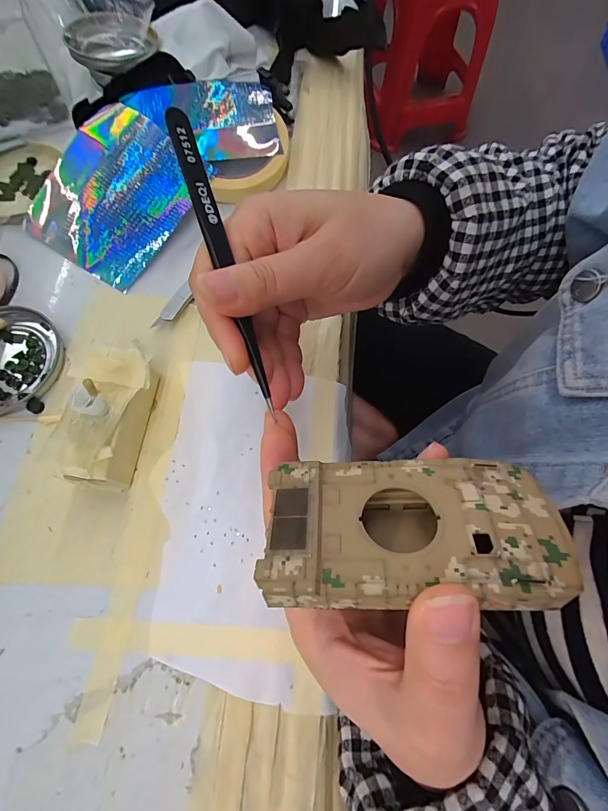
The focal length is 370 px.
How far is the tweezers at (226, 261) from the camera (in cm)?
15.8
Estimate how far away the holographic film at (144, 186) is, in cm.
29.7
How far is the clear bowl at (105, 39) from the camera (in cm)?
33.5
